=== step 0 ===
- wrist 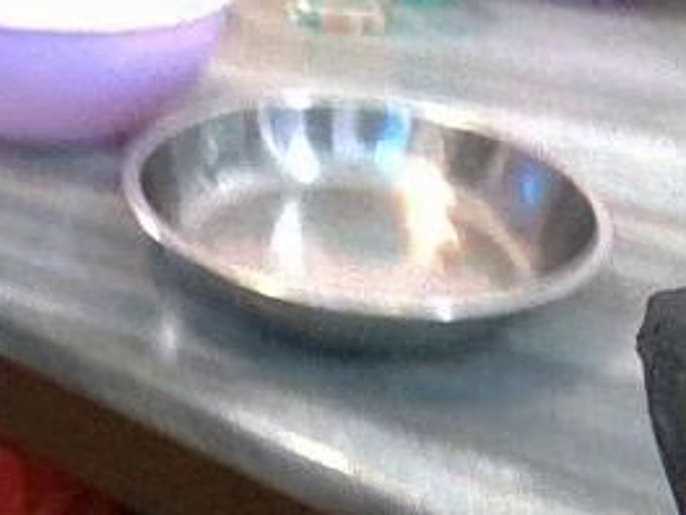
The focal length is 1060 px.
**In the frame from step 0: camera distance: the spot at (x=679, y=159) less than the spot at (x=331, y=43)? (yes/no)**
Yes

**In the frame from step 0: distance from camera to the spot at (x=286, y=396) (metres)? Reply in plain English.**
Estimated at 0.288 metres.

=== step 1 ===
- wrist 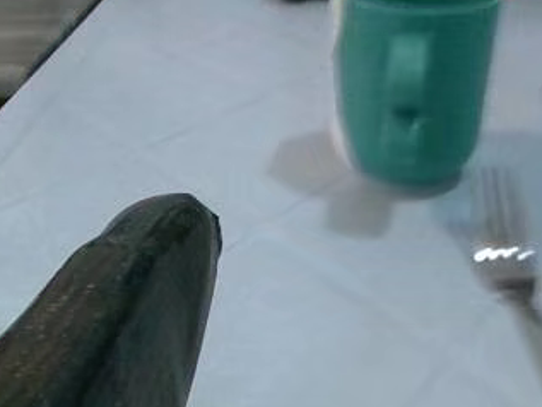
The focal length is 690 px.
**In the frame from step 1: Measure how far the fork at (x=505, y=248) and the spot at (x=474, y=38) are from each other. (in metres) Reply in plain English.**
Approximately 0.090 metres.

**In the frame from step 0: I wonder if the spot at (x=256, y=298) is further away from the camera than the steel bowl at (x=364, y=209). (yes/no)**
No

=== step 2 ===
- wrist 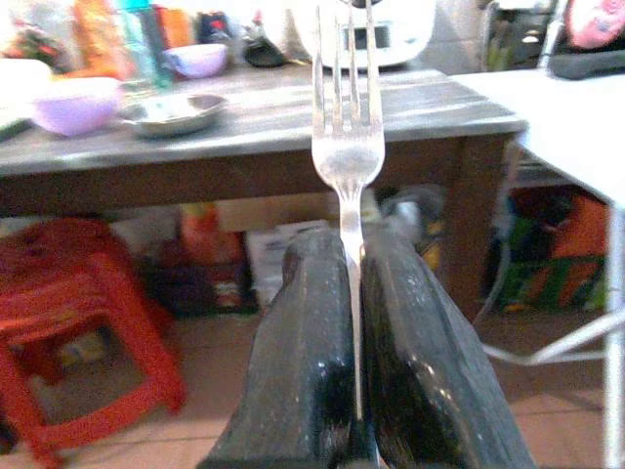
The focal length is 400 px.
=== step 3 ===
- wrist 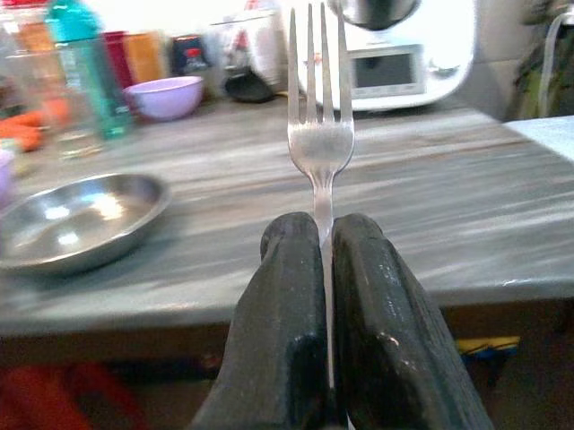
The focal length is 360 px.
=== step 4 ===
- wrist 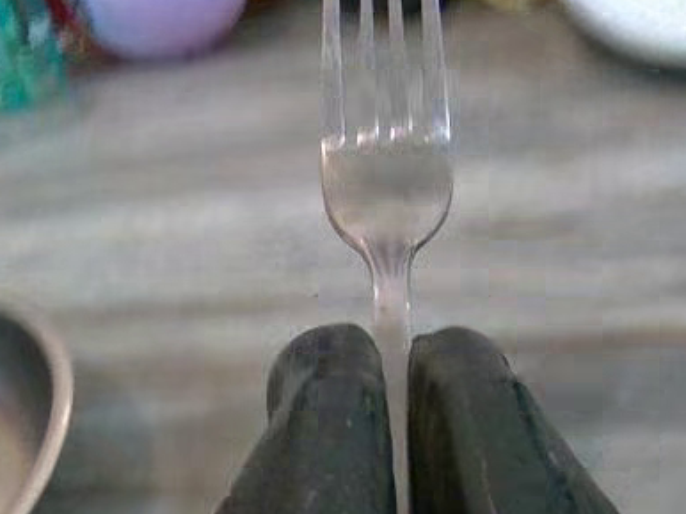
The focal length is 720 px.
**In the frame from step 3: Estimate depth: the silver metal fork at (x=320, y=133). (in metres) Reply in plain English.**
Its depth is about 0.127 metres.

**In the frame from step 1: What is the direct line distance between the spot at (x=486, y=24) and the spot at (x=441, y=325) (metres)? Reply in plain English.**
Roughly 0.129 metres in a straight line.

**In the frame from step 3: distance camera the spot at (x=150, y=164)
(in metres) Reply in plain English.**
I'd say 0.498 metres.

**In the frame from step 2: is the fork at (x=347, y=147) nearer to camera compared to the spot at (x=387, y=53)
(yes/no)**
Yes

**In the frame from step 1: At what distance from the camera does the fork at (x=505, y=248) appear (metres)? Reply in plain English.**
Looks like 0.286 metres.

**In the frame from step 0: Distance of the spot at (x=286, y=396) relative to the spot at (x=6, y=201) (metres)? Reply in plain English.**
approx 0.143 metres

